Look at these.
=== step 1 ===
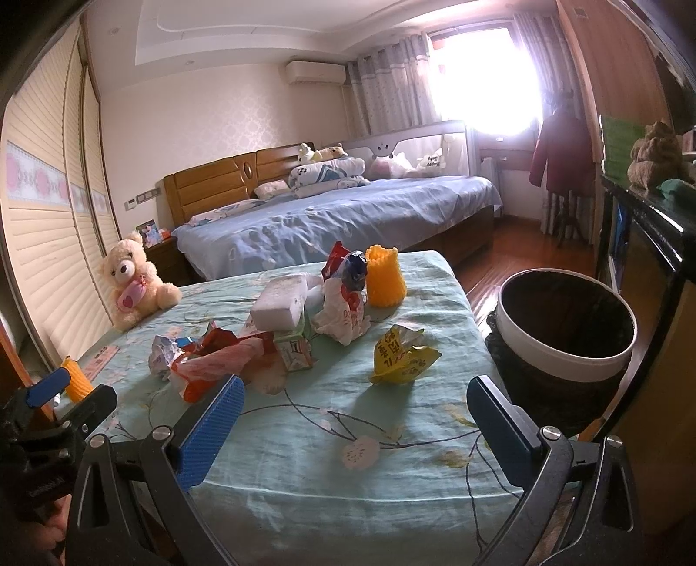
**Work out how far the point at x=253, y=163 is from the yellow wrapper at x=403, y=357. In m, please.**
Roughly 2.89 m in a straight line.

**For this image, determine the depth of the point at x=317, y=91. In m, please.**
About 2.68 m from the camera.

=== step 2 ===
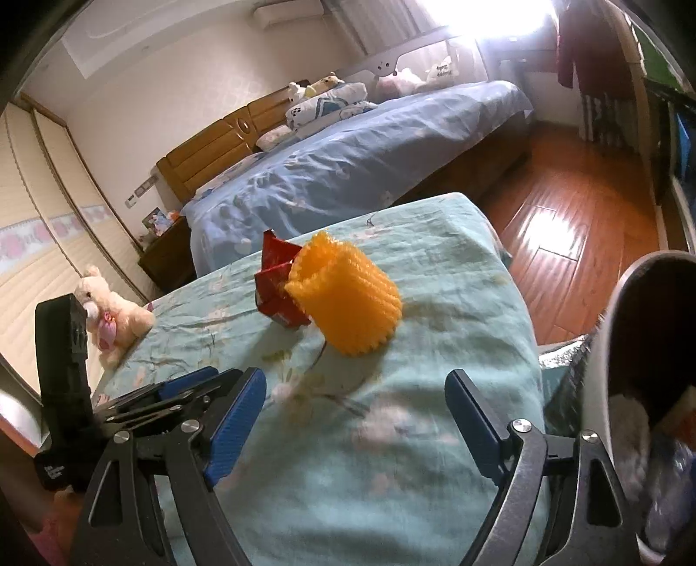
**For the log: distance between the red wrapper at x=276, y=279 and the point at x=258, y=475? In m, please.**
That's roughly 0.15 m.

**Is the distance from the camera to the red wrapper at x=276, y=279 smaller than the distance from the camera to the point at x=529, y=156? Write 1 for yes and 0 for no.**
1

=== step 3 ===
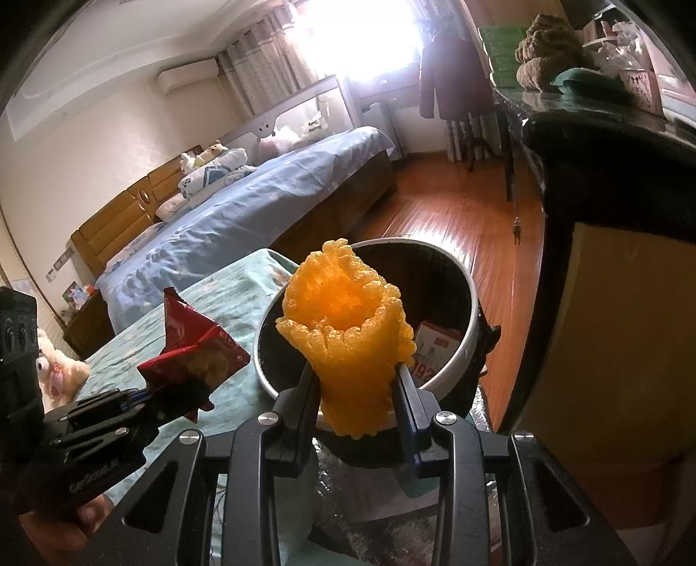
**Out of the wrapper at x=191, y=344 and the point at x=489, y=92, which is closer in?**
The wrapper at x=191, y=344 is closer.

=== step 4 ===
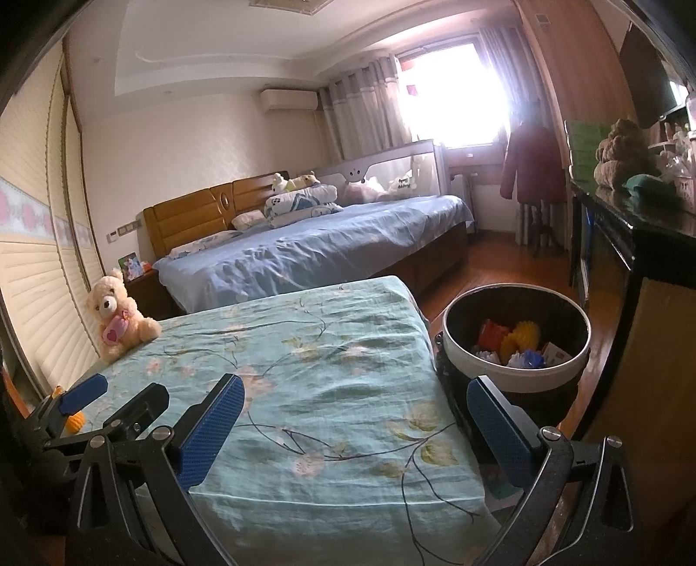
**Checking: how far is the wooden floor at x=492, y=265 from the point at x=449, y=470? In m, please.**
1.91 m

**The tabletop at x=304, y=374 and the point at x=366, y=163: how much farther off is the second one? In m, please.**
The point at x=366, y=163 is 1.92 m farther back.

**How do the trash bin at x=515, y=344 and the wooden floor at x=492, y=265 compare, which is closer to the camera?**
The trash bin, it seems.

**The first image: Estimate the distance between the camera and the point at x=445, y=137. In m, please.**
Somewhere near 1.74 m.

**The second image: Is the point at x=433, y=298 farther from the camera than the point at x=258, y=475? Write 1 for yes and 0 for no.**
1

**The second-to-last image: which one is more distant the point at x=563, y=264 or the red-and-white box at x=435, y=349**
The red-and-white box at x=435, y=349, it's more distant.

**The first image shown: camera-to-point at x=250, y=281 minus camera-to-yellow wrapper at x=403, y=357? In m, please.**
Just about 0.35 m.

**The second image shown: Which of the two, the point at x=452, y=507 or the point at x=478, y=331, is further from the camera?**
Looks like the point at x=478, y=331.

